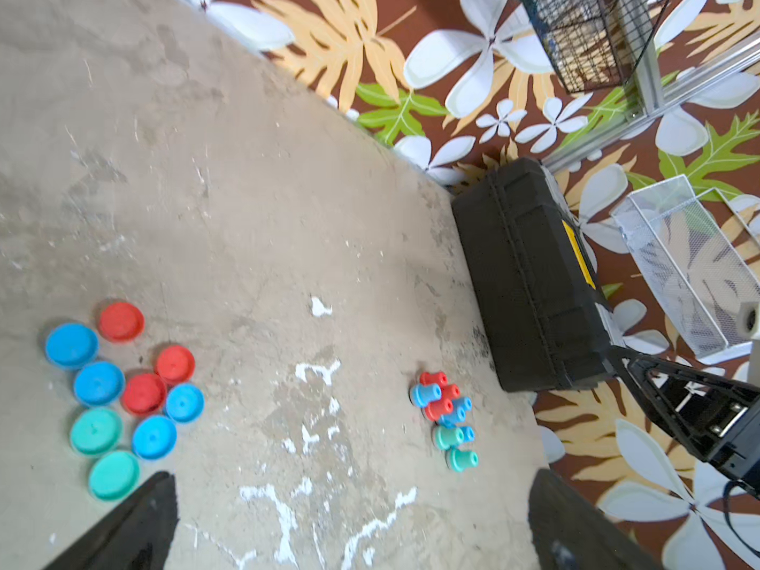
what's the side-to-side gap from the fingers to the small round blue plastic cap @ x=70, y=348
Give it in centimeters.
17.5 left

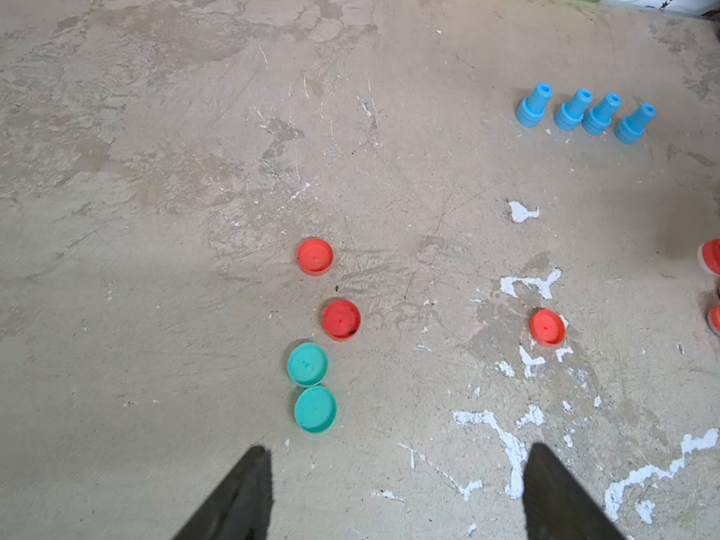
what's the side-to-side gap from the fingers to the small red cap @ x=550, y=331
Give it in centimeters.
11.7 right

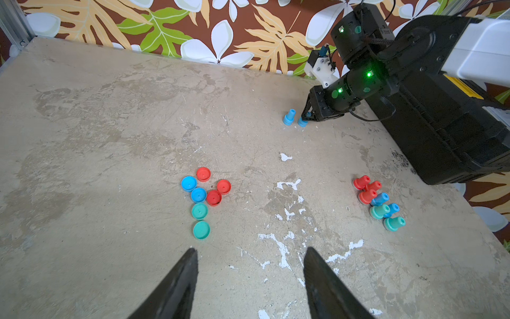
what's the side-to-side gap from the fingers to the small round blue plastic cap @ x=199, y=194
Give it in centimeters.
9.3 left

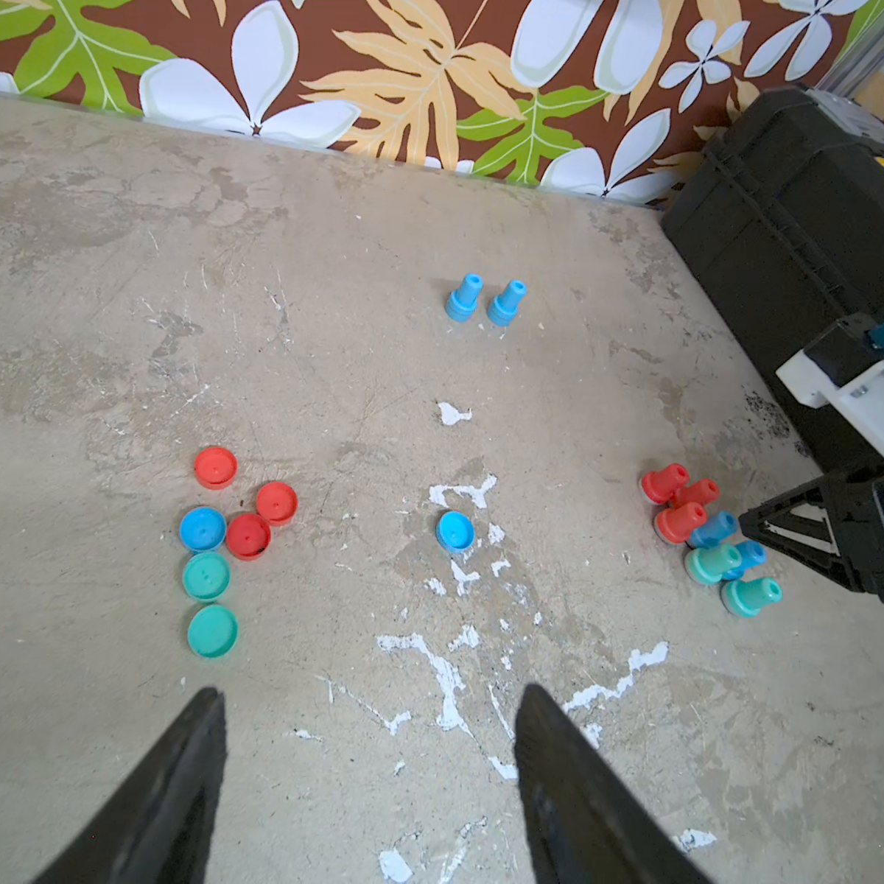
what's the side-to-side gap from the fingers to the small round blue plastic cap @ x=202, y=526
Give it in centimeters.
10.3 left

